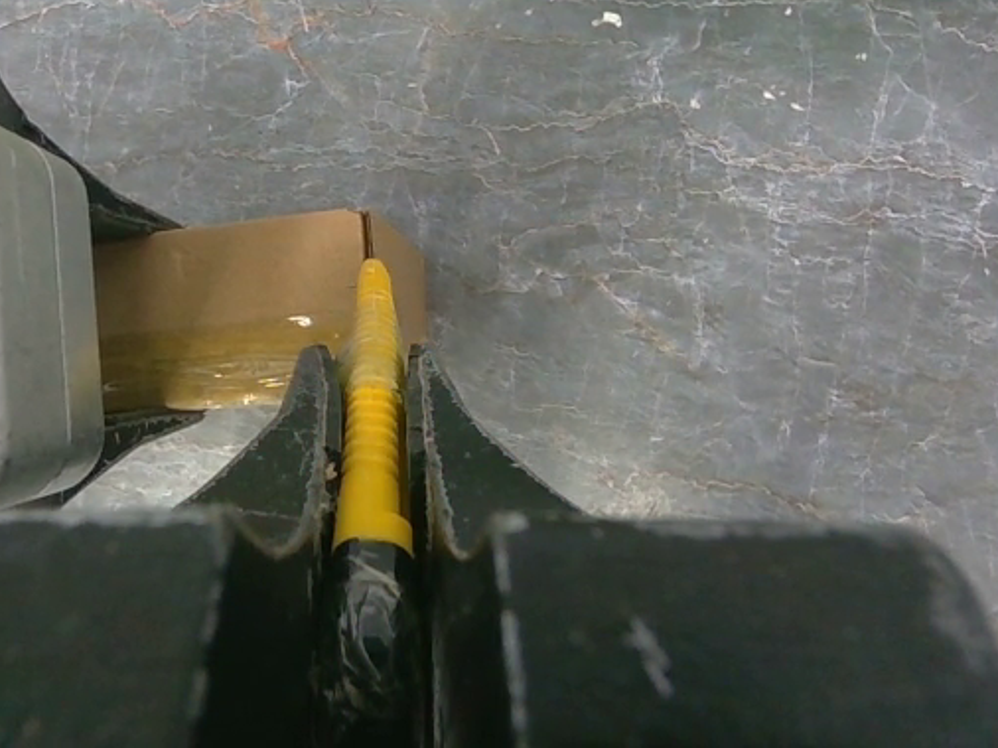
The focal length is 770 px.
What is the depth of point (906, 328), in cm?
26.1
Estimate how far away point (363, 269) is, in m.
0.18
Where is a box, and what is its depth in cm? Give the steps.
Location: (210, 312)
Edge pixels: (251, 222), (272, 400)
Span in pixels = √((272 − 251)² + (400 − 222)²) = 179 px
Actual span ≈ 5.0 cm
Distance from the camera = focal length × actual span / span in pixels = 770 × 5.0 / 179 = 21.5 cm
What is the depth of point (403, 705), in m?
0.07
